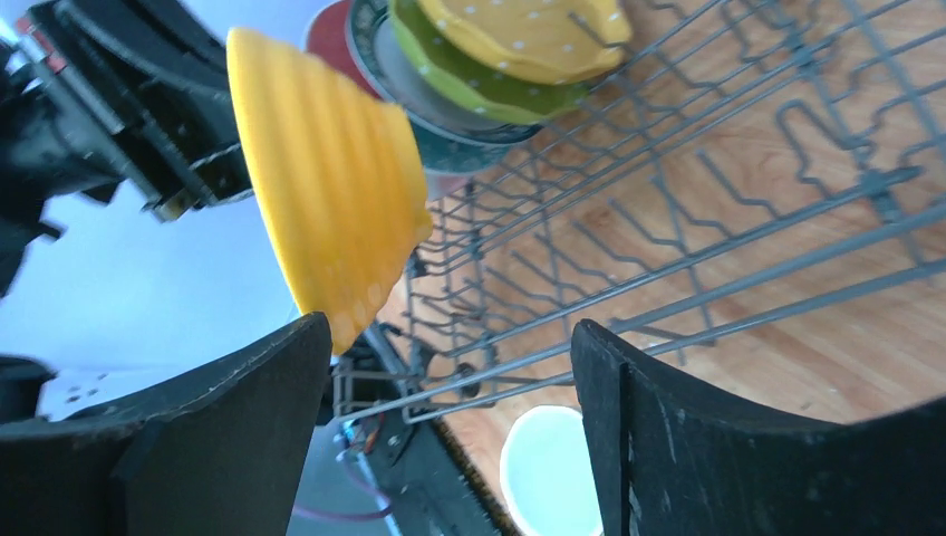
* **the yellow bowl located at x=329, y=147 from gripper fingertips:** 65 millimeters
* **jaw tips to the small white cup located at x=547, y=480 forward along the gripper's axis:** 11 millimeters
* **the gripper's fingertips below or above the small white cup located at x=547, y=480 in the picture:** above
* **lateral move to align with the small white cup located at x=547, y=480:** right 58 millimeters
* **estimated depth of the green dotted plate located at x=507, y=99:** 367 millimeters
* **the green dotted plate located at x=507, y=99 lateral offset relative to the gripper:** right 35 millimeters
